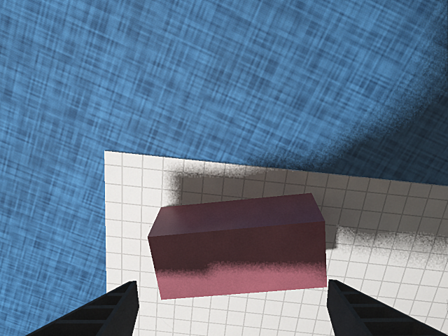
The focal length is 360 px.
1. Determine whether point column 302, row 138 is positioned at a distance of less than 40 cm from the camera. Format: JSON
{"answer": true}
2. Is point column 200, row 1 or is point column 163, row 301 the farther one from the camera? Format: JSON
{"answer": "point column 163, row 301"}
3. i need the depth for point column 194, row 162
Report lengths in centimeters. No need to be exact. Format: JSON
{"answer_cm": 20}
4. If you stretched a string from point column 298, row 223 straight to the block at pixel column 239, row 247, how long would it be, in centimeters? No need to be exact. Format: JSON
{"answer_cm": 3}
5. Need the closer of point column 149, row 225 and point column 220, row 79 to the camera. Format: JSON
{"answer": "point column 220, row 79"}
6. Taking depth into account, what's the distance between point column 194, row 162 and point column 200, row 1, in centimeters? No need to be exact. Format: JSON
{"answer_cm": 8}
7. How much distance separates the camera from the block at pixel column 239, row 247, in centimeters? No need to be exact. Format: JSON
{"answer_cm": 17}
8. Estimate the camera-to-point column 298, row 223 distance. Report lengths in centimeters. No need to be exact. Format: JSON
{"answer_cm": 17}
